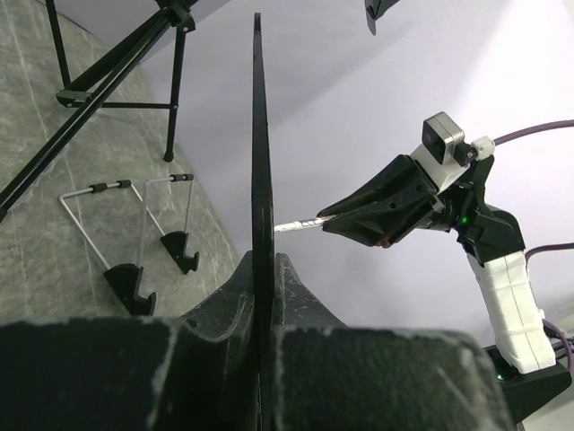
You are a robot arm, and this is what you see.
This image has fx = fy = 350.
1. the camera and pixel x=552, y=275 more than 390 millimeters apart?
yes
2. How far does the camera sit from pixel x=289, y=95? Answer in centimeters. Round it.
81 centimeters
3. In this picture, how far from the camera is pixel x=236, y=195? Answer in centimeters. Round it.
85 centimeters
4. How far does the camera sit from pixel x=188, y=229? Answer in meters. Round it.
0.65 meters
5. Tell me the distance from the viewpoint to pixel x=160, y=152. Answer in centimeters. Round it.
71 centimeters
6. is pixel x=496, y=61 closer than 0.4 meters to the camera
no
